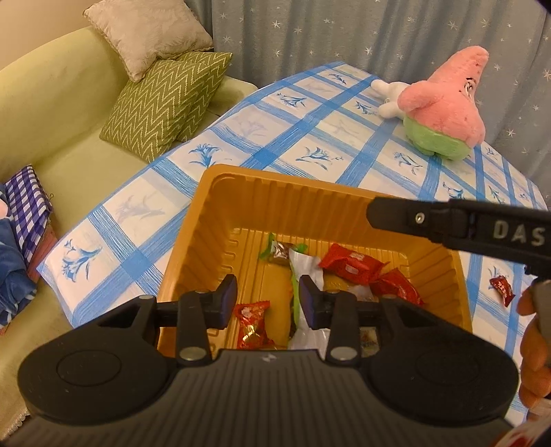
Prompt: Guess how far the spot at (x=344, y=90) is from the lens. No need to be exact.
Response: I'd estimate 53 cm.

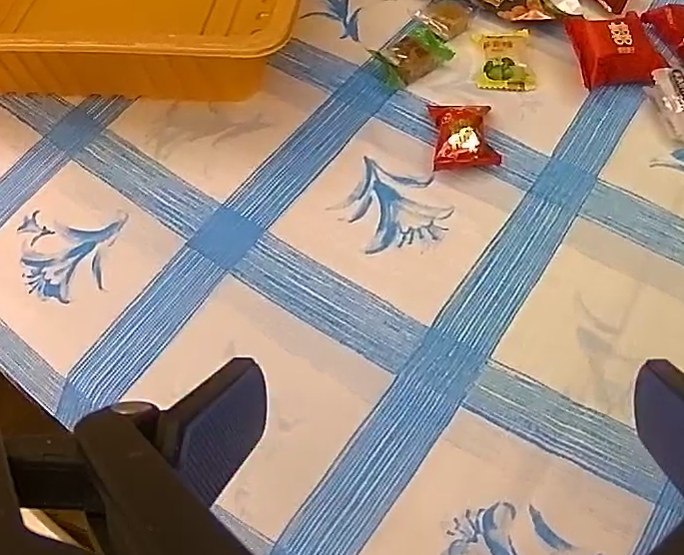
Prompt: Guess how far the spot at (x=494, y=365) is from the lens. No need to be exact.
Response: I'd estimate 31 cm.

